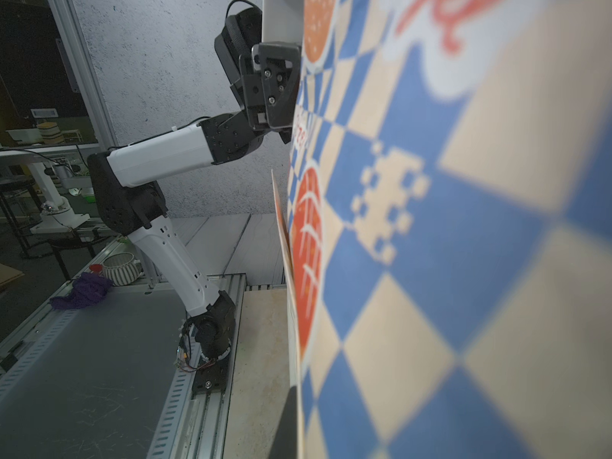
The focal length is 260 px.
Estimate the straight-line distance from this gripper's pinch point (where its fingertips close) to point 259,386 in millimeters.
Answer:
518

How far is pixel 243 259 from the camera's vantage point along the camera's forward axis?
846mm

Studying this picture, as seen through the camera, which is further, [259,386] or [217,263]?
[217,263]

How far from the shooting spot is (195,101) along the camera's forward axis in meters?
0.641

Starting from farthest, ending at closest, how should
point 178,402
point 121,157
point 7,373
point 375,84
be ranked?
point 7,373 > point 178,402 > point 121,157 > point 375,84

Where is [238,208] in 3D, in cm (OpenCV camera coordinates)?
(-20.1, -5.5, 77.2)

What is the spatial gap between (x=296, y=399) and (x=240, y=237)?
760 mm

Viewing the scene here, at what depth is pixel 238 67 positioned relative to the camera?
303 millimetres

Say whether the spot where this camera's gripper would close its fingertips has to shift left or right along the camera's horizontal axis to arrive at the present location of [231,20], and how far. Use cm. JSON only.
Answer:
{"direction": "left", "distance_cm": 8.2}

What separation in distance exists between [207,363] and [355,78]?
0.623 meters

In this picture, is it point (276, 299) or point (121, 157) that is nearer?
point (121, 157)

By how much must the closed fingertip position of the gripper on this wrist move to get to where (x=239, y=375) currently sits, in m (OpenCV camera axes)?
(-0.148, 0.246, 0.459)

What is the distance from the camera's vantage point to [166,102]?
63.6cm

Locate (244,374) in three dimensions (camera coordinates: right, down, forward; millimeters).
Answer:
(-136, 301, 554)

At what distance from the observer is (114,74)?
60.7 centimetres

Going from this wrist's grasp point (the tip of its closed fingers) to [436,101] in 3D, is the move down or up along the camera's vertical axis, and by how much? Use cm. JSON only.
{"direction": "up", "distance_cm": 7.8}

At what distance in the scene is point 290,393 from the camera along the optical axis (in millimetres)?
86

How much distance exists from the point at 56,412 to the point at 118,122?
597 millimetres

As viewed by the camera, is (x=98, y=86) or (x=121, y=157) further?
(x=98, y=86)

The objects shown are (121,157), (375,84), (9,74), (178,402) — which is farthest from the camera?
(9,74)

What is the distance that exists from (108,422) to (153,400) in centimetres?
7.6

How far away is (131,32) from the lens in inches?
22.72

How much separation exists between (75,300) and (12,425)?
321 millimetres

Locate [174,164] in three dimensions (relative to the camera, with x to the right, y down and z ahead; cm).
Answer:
(-19.2, -8.7, 38.1)

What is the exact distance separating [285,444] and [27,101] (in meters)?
0.985

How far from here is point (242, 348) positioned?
2.006 feet

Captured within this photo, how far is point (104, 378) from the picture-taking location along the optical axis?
0.543 metres
